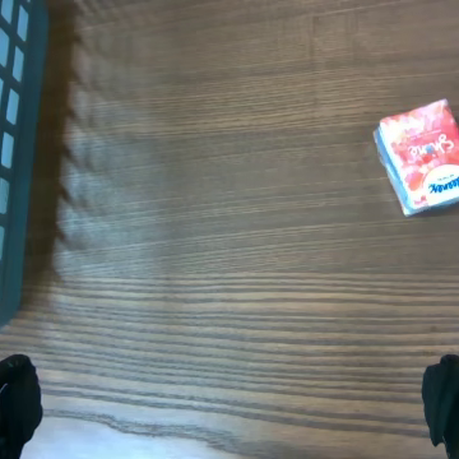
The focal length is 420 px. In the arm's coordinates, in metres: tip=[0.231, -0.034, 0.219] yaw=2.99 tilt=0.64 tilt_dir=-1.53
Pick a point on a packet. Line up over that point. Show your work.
Packet: at (436, 179)
Going straight down, the gripper lands at: (278, 325)
Error right in the image ≈ 0.115 m
Error up in the image ≈ 0.107 m
Image right, in the arm's axes = (cos(yaw), sin(yaw)) = (cos(2.99), sin(2.99)) = (-0.989, 0.151)
Image up, in the arm's axes = (-sin(yaw), cos(yaw)) = (-0.151, -0.989)
Move = error right * image right + error up * image up = 0.115 * (-0.989, 0.151) + 0.107 * (-0.151, -0.989) = (-0.130, -0.088) m
Target = tip + move = (0.231, -0.034) + (-0.130, -0.088) = (0.101, -0.122) m
Distance to move = sqrt((-0.130)^2 + (-0.088)^2) = 0.157 m
Lined up before moving (within 0.02 m)? 0.157 >= 0.02, so no
